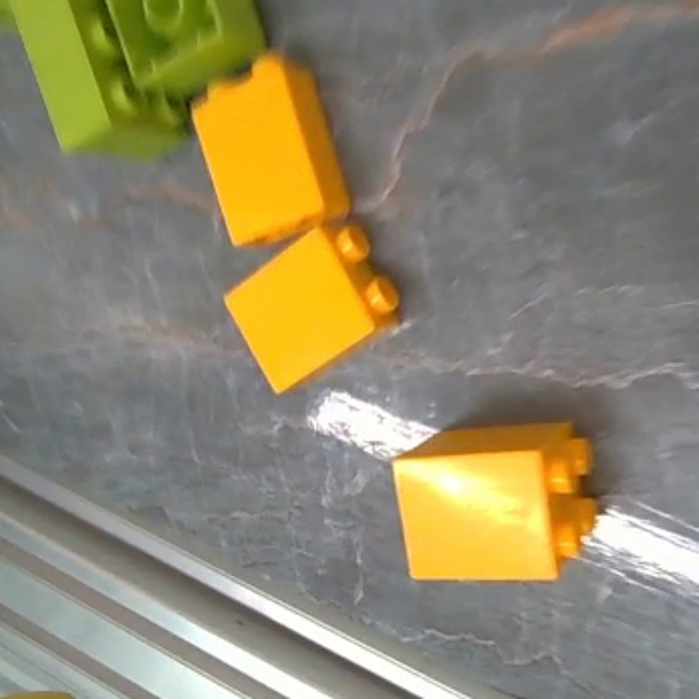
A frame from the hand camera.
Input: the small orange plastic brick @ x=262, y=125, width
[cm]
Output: 3.5 centimeters
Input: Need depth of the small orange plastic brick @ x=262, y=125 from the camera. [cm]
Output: 20.5 centimeters
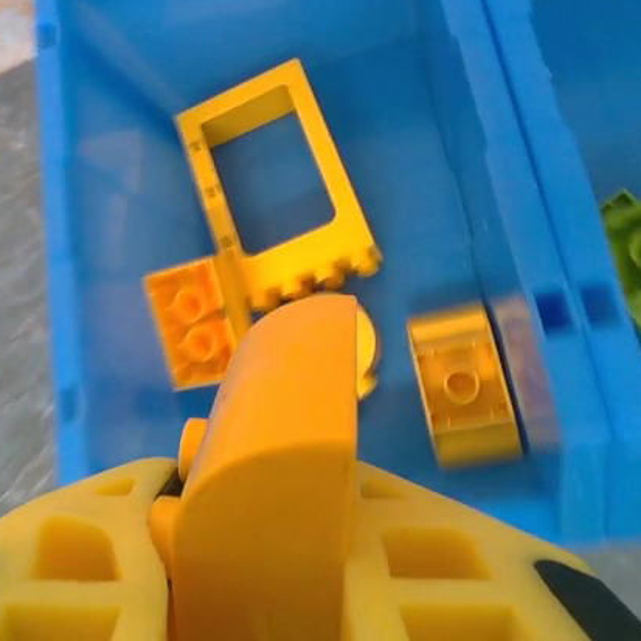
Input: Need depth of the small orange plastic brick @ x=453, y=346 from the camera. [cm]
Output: 24.0 centimeters
